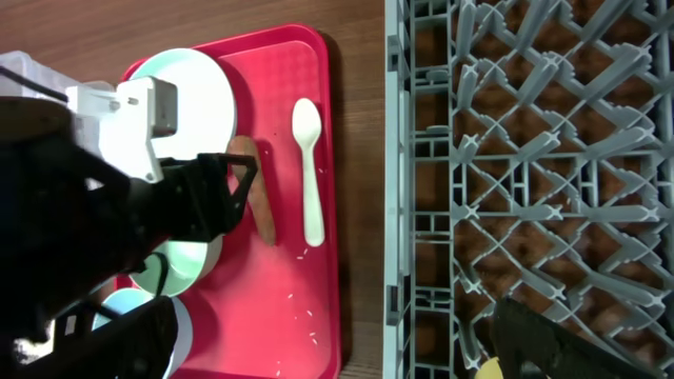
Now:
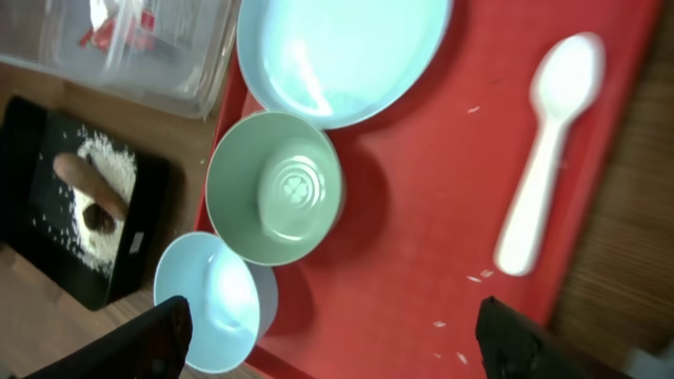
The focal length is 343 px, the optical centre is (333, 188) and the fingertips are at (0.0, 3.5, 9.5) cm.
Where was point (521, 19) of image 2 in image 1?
[275, 96]
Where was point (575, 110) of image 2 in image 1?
[315, 140]
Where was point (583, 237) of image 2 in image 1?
[343, 209]
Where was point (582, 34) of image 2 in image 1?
[302, 99]
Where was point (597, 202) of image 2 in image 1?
[344, 187]
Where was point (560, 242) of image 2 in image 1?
[329, 216]
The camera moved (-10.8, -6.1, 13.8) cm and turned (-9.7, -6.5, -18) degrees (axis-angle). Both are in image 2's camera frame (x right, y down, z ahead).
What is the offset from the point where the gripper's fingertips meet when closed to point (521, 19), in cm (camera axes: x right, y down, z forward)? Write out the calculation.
Match in image 1: (275, 96)
Lens distortion: small
Without the rotation = (275, 96) rotated by (9.7, 6.5, 18) degrees = (354, 24)
Shift in x = 354 − 521 = -167 px
Pixels from centre = 354 − 333 = 21 px
Depth = (focal length × move right − pixels from centre × move ahead) / shift = (343 × (-10.8) − 21 × 13.8) / (-167) = (-3704.4 − 289.8) / (-167) = -3994.2 / (-167) = 23.9 cm
Right of the camera ≈ 13.3 cm
Down from the camera ≈ -11.9 cm
Offset = (right, down, depth) − fingertips = (13.3, -11.9, 23.9) − (0.0, 3.5, 9.5) = (13.3, -15.4, 14.4) cm
Between the fingers? no
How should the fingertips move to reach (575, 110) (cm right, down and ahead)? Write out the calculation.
Match in image 1: (315, 140)
Lens distortion: small
Without the rotation = (315, 140) rotated by (9.7, 6.5, 18) degrees = (379, 82)
Shift in x = 379 − 575 = -196 px
Pixels from centre = 379 − 333 = 46 px
Depth = (focal length × move right − pixels from centre × move ahead) / shift = (343 × (-10.8) − 46 × 13.8) / (-196) = (-3704.4 − 634.8) / (-196) = -4339.2 / (-196) = 22.1 cm
Right of the camera ≈ 15.8 cm
Down from the camera ≈ -5.1 cm
Offset = (right, down, depth) − fingertips = (15.8, -5.1, 22.1) − (0.0, 3.5, 9.5) = (15.8, -8.6, 12.6) cm
Between the fingers? no
